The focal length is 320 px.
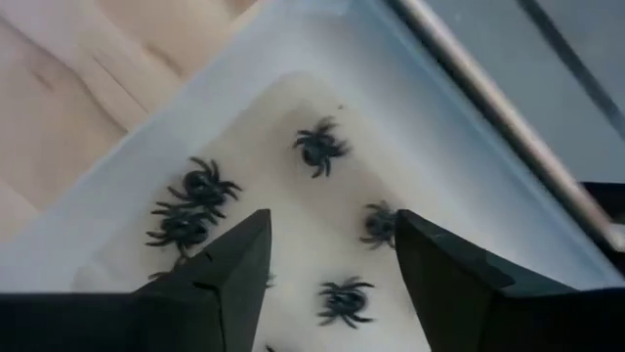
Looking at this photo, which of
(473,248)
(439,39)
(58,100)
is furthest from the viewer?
(439,39)

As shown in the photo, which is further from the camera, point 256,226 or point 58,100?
point 58,100

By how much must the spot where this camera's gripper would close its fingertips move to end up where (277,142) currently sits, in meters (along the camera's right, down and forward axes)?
(-0.027, -0.035, 0.061)

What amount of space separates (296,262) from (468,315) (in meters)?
0.112

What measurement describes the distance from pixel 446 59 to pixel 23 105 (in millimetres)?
224

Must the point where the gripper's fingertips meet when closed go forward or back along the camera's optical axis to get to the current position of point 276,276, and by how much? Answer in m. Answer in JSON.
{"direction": "forward", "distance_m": 0.059}

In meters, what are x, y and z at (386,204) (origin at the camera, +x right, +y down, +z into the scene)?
(0.044, 0.018, 0.180)

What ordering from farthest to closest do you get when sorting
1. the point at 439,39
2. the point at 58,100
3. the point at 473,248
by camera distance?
the point at 439,39 > the point at 58,100 > the point at 473,248

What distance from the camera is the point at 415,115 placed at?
18.6 centimetres

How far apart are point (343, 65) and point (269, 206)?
0.090 meters

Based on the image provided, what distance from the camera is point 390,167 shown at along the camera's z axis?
180mm

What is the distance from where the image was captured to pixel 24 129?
15.1 centimetres

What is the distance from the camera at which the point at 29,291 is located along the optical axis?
149 mm

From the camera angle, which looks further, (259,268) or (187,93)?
(187,93)

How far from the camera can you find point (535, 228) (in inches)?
7.74

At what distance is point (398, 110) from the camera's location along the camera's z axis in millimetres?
184

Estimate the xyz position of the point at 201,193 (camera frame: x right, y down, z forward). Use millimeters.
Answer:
(-54, 10, 161)

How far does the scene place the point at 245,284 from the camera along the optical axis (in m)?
0.074

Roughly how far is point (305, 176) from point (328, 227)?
0.100ft

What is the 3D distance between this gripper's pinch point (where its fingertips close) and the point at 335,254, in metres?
0.070

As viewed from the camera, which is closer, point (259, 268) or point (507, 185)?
point (259, 268)

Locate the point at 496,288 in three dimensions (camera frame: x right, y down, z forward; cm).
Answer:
(3.6, 2.2, 6.0)

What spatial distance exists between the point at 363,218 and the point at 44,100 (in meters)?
0.172

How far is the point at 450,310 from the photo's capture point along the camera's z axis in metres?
0.074

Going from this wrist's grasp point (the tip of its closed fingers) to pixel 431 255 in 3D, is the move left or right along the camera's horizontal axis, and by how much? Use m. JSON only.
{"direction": "right", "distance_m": 0.021}

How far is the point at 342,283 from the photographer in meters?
0.174

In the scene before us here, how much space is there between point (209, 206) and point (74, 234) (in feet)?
0.214
